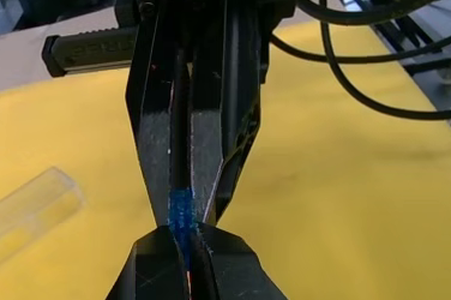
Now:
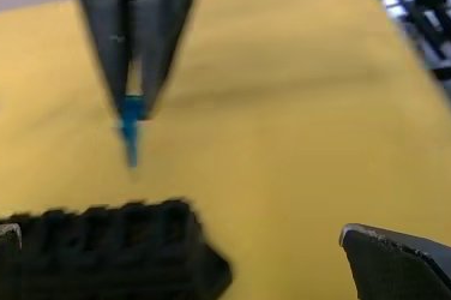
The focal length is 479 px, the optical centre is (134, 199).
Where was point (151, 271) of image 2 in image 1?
out of view
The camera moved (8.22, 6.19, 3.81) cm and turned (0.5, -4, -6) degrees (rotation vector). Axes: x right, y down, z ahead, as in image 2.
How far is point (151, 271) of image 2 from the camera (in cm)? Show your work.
Match in image 1: out of view, so can't triangulate
Estimated depth ~ 15.4 cm
